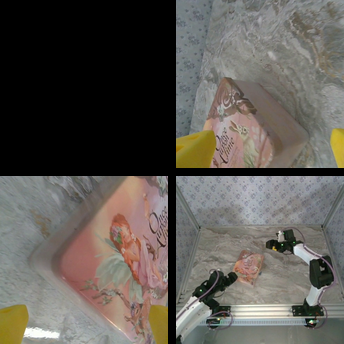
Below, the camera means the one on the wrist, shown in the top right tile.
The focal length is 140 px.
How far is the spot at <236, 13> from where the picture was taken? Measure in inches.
17.4 inches

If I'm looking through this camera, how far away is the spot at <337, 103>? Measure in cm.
18.5 centimetres

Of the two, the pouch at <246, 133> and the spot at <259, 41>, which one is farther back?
The spot at <259, 41>

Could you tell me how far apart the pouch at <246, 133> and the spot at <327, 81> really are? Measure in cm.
14.2 centimetres

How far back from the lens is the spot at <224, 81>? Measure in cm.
25.9 centimetres

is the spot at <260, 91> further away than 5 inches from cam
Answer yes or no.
Yes

